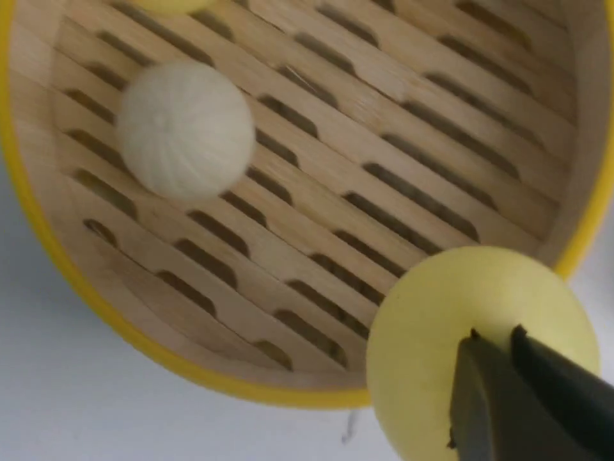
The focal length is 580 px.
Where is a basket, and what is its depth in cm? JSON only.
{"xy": [439, 106], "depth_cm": 22.7}
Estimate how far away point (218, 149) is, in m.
0.22
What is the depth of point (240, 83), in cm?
24.0
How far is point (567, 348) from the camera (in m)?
0.12
